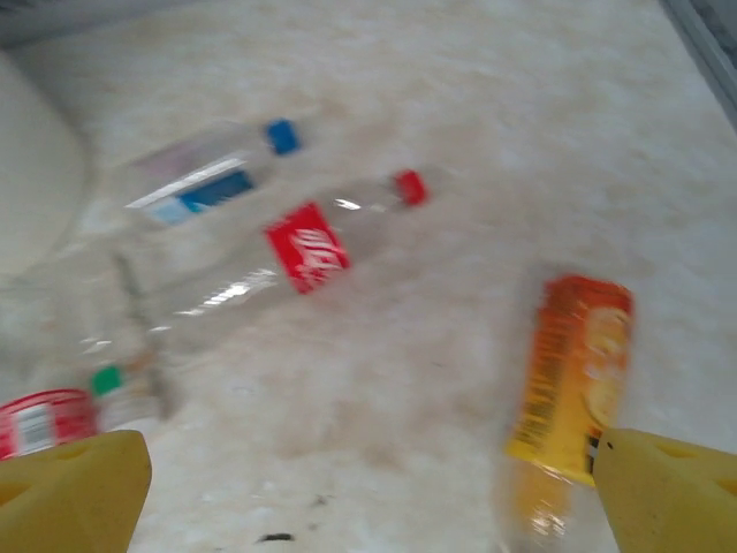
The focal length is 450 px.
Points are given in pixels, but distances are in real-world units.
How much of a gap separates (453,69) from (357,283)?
24.2 centimetres

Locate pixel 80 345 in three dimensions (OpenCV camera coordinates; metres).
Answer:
(-0.250, 0.055, 0.389)

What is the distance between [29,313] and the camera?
413mm

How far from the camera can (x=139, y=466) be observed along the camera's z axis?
9.1 centimetres

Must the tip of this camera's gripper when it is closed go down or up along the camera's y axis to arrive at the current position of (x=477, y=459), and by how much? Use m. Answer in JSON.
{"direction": "down", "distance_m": 0.087}

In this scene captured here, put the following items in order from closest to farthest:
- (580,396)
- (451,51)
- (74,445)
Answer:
(74,445) < (580,396) < (451,51)

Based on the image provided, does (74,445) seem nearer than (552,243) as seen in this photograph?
Yes

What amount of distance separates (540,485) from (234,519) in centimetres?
21.1

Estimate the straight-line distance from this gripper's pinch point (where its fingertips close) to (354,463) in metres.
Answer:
0.25

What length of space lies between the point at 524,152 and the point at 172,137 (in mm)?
353

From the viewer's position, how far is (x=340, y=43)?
48.6 centimetres

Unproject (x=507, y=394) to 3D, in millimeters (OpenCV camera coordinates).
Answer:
(99, 81, 324)

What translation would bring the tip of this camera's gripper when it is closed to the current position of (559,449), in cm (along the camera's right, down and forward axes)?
(10.5, 5.8, 15.7)

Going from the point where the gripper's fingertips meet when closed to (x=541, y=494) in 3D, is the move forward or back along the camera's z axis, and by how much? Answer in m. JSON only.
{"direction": "forward", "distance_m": 0.163}

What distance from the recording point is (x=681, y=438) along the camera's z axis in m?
0.30

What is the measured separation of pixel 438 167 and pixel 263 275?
0.598 ft

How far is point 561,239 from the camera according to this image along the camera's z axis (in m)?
0.36

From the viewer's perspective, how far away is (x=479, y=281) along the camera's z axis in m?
0.36

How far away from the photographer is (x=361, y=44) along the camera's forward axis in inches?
18.91

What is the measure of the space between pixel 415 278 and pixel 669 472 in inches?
11.77

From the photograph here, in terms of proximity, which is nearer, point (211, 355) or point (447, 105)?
point (211, 355)

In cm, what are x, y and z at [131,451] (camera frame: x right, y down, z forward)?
(-4.6, 3.3, 8.8)

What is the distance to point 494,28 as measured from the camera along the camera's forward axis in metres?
0.46

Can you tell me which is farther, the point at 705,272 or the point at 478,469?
the point at 705,272

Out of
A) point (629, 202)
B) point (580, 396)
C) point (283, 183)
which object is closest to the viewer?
point (580, 396)

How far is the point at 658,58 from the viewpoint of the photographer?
415 millimetres

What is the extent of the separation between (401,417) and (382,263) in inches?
4.91
